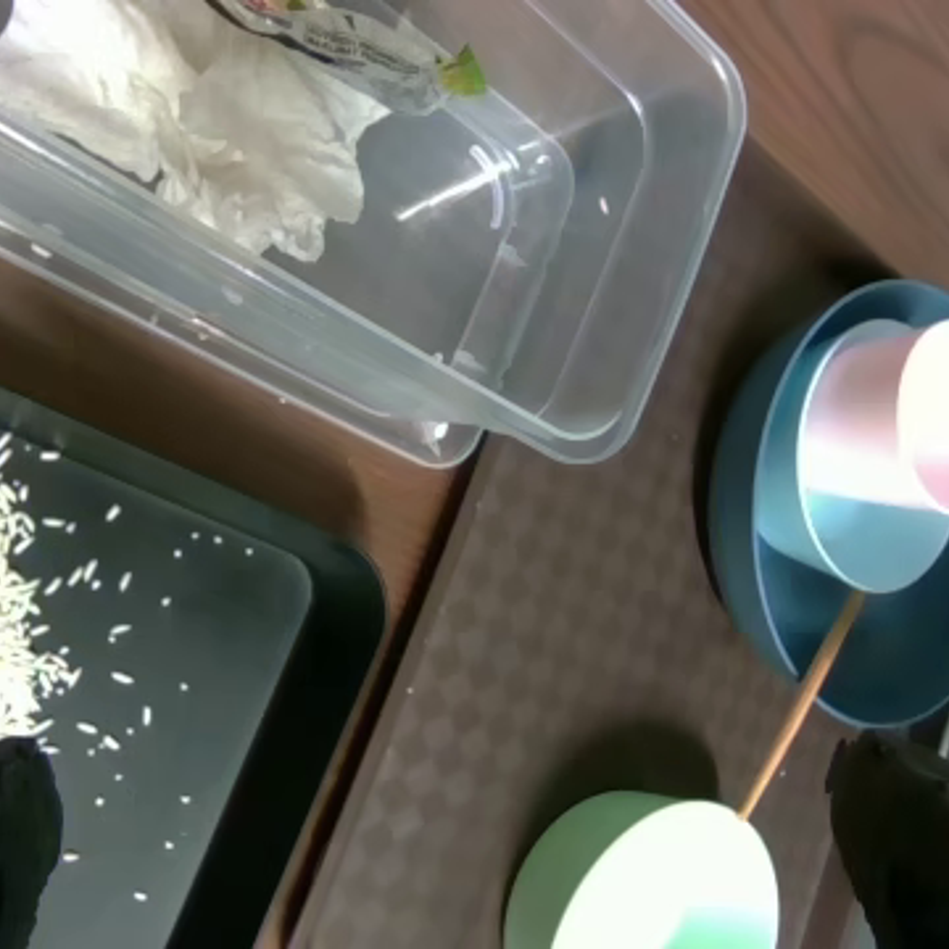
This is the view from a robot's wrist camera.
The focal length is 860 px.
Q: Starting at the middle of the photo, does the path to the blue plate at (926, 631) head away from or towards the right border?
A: towards
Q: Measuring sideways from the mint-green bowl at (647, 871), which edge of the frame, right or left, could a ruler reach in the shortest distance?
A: right
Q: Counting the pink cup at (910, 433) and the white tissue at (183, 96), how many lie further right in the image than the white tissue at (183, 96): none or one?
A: one
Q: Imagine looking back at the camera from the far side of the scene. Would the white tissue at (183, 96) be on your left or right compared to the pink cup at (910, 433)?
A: right
